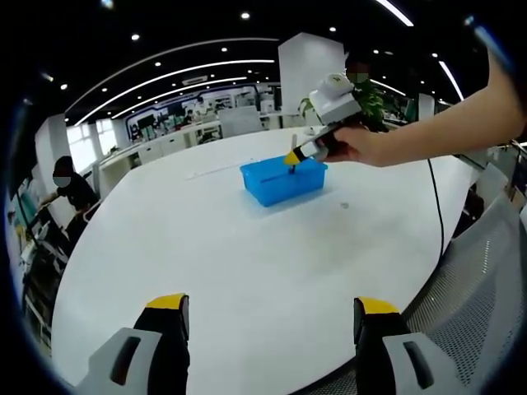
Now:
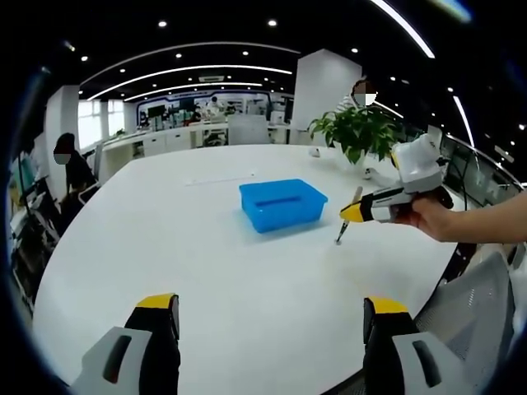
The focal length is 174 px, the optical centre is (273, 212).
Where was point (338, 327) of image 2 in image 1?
[359, 286]
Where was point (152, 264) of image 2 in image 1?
[163, 254]
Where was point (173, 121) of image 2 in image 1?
[164, 128]
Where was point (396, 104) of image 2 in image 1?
[384, 77]
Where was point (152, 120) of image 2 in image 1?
[144, 131]
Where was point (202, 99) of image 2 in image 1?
[190, 101]
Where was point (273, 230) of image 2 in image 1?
[279, 202]
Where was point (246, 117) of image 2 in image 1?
[236, 110]
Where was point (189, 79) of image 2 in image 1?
[173, 85]
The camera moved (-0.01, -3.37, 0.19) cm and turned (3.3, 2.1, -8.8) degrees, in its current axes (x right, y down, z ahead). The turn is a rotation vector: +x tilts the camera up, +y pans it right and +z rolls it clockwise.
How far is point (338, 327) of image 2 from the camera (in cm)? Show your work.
Match in image 1: (359, 286)
Lens distortion: too large to triangulate
Depth ≈ 17.9 cm
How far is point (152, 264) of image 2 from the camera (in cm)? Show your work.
Match in image 1: (163, 254)
Lens distortion: too large to triangulate
Depth ≈ 23.7 cm
